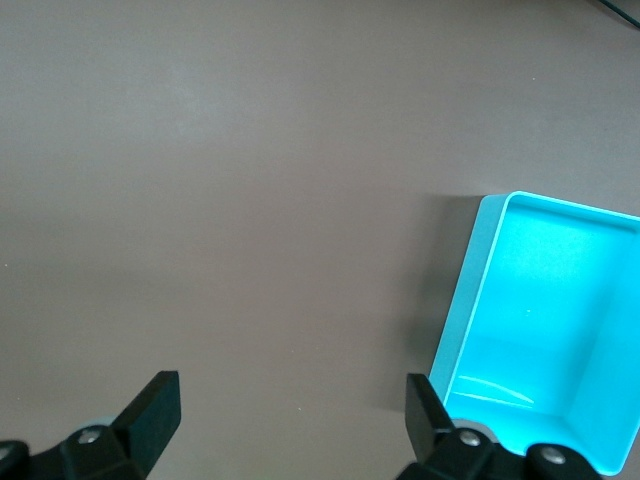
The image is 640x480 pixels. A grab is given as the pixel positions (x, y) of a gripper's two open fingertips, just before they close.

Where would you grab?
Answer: [[454, 282], [488, 293]]

